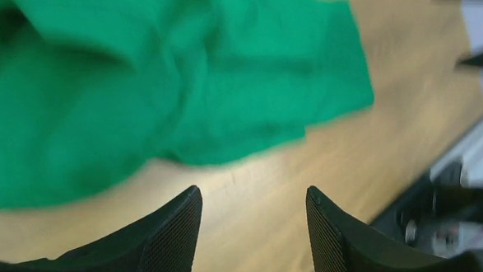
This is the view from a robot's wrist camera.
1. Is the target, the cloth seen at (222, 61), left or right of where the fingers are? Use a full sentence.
Relative to the gripper, the cloth seen at (222, 61) is on the left.
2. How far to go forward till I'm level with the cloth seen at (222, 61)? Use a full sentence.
The remaining forward travel before the fingers are even with the cloth seen at (222, 61) is 16.8 cm.
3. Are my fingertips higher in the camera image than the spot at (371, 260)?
Yes.
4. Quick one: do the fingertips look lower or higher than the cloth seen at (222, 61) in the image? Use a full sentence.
In the image, the fingertips appear lower than the cloth seen at (222, 61).
